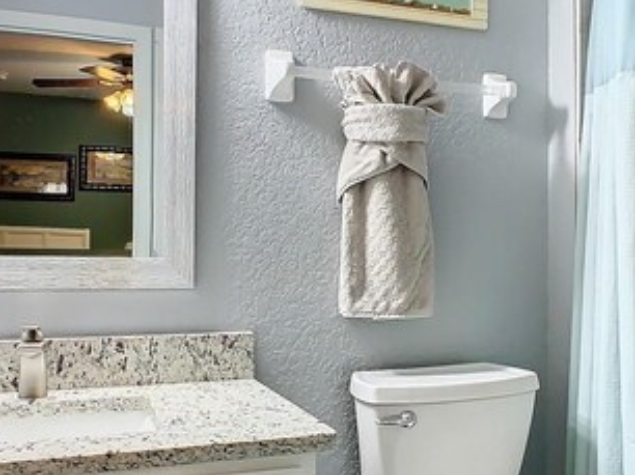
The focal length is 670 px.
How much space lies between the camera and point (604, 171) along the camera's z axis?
169 cm

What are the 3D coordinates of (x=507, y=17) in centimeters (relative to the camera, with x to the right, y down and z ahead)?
(54, -62, 194)

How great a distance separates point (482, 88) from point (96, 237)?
107cm

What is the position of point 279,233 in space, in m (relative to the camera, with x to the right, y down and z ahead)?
(-0.10, -0.01, 1.68)

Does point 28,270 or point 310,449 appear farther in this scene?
point 28,270

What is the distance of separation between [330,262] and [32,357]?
74 centimetres

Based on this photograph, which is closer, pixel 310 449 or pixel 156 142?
pixel 310 449

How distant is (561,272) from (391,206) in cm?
62

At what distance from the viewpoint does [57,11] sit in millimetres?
1542

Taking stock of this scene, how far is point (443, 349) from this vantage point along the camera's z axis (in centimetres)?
183

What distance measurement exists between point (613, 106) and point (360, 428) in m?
1.01

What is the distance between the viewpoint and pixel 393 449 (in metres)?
1.53

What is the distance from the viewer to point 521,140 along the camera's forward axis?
1939 mm

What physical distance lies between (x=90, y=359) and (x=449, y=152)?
1.08 meters

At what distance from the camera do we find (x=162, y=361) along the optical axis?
152 centimetres

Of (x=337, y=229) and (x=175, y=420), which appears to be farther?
(x=337, y=229)

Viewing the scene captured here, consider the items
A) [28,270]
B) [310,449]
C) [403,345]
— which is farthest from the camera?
[403,345]

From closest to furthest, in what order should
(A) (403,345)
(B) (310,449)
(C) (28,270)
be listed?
(B) (310,449) → (C) (28,270) → (A) (403,345)

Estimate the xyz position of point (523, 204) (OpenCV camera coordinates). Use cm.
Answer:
(59, -9, 193)

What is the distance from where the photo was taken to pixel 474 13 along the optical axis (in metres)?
1.89

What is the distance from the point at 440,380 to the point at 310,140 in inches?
26.8

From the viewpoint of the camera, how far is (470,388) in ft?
5.13

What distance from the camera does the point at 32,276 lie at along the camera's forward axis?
148 cm
